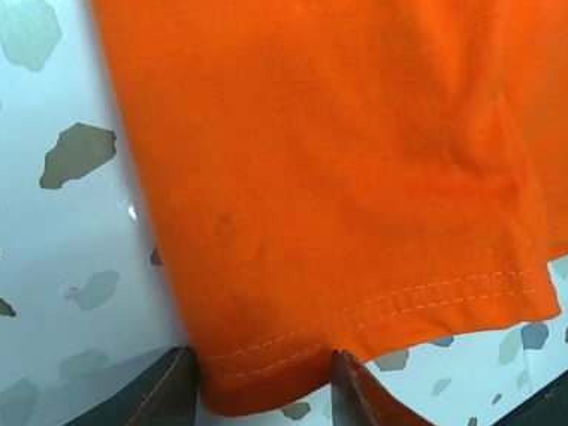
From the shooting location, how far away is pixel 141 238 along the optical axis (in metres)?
0.140

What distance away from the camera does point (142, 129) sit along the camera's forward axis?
13.3 centimetres

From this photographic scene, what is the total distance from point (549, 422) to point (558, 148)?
10.7 centimetres

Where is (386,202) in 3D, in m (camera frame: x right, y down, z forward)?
(0.028, -0.003, 0.161)

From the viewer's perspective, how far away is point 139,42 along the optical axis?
0.131 m

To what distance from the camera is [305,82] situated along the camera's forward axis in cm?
14.7

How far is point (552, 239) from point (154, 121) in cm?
14.2

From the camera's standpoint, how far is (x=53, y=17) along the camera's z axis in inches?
4.94

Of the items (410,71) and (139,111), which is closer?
(139,111)

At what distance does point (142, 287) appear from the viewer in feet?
0.464

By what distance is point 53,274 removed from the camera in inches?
5.18

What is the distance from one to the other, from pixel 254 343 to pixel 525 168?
0.099 meters

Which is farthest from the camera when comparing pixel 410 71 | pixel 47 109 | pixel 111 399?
pixel 410 71

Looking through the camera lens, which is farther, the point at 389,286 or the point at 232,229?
the point at 389,286

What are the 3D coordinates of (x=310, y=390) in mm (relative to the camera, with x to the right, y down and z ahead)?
(7, 49, 156)

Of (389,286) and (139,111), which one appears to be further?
(389,286)

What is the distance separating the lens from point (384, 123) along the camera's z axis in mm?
159

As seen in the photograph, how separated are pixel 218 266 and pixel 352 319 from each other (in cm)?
4.1

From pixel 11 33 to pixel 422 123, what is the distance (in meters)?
0.103

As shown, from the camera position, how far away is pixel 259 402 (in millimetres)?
149

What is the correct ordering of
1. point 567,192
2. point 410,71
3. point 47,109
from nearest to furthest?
point 47,109 < point 410,71 < point 567,192

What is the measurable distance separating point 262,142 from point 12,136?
2.19 inches

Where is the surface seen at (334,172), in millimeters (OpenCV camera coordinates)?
(13, -10, 153)
